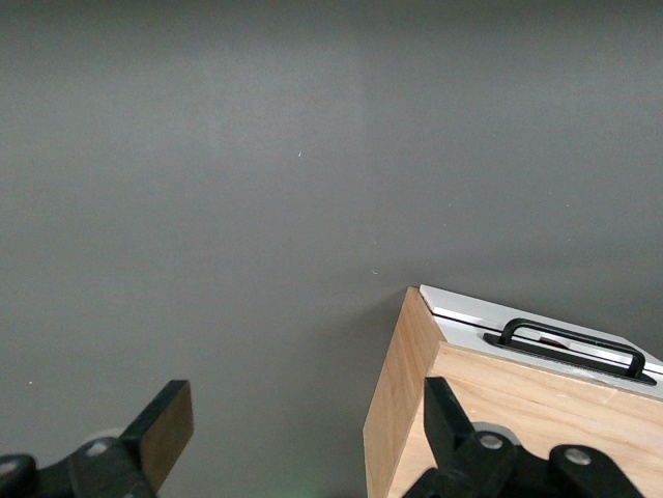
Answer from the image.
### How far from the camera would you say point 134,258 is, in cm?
Around 59.9 cm.

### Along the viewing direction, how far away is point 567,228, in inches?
Around 22.8 in.

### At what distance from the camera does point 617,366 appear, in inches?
Around 18.1 in.

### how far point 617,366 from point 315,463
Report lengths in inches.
Around 18.4 in.

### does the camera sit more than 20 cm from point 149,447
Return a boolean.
False

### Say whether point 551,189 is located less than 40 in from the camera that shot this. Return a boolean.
True

